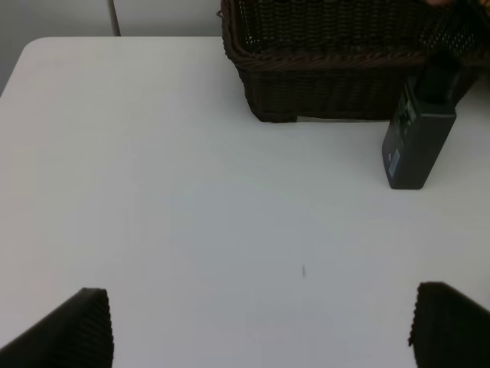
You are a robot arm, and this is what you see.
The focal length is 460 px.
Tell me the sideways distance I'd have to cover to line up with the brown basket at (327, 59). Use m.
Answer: 0.075 meters to the right
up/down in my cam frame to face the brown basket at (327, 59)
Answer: up
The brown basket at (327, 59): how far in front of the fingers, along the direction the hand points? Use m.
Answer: 0.366 meters
